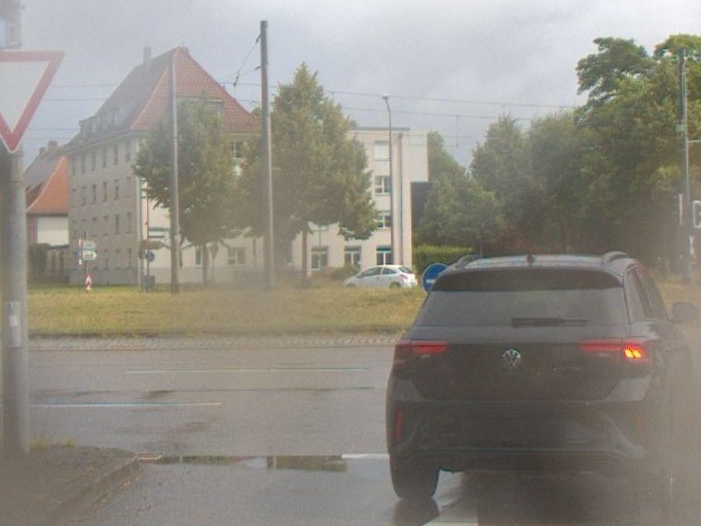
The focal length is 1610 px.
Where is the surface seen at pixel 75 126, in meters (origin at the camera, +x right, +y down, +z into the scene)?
(-2.07, -0.97, 12.00)

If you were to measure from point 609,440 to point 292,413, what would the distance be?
192 cm

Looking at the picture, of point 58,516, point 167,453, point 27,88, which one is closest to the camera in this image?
point 58,516

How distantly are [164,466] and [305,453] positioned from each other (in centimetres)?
238

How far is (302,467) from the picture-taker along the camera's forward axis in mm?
9776

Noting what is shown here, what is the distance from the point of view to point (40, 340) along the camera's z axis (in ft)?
89.7

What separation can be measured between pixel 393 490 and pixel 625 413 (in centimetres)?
146

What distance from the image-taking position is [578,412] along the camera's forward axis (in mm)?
9667

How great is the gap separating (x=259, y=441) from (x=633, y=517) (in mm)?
2242

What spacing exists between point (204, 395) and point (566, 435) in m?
8.87

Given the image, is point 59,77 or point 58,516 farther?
point 59,77

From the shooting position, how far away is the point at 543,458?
31.3 feet

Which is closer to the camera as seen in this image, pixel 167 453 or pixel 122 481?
pixel 122 481

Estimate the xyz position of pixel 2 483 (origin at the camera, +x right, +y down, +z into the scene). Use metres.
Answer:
(-2.31, 1.39, 10.61)

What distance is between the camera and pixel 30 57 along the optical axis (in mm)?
11895

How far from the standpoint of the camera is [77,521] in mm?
9657

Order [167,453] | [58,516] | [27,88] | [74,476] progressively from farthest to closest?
[167,453] → [27,88] → [74,476] → [58,516]

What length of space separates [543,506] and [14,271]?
5767cm

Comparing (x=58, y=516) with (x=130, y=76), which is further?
(x=130, y=76)

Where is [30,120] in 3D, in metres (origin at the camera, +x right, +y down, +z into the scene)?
(-2.38, -1.01, 11.90)

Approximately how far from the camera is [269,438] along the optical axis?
975 centimetres

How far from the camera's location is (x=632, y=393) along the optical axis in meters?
9.56

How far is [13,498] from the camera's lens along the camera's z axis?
9.69m
